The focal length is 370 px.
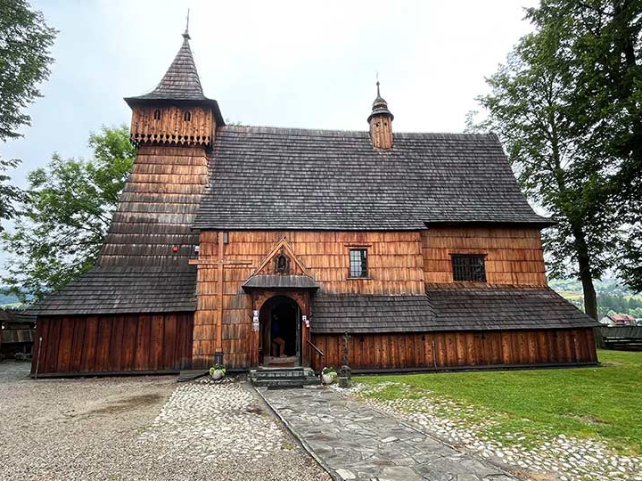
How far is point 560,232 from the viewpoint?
21231 mm

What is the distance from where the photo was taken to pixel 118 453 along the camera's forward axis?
575 centimetres

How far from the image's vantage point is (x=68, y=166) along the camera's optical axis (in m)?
24.9

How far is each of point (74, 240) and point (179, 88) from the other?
44.5 ft

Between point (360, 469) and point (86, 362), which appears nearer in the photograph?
point (360, 469)

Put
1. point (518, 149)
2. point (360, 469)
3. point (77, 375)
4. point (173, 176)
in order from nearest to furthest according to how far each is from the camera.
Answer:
point (360, 469) < point (77, 375) < point (173, 176) < point (518, 149)

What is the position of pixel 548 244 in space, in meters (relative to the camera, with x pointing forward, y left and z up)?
(21.70, -13.52, -0.23)

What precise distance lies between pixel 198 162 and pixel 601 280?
2280 centimetres

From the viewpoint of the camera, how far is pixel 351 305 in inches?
560

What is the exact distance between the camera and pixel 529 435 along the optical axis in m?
5.93

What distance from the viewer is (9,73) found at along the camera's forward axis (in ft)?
64.1

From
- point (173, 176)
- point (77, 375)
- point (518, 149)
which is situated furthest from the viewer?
point (518, 149)

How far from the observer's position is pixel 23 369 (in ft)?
55.3

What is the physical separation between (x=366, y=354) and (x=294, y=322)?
397 cm

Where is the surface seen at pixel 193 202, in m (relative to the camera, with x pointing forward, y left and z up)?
(16.28, 5.49, 1.64)

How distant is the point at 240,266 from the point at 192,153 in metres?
6.13

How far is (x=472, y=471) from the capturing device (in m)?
4.60

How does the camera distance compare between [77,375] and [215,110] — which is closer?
[77,375]

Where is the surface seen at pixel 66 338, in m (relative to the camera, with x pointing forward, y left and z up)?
(13.74, 9.14, -3.51)

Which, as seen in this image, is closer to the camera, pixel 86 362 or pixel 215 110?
pixel 86 362

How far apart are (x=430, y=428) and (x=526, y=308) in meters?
10.3

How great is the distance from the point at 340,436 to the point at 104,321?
36.7 feet

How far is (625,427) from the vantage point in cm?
628
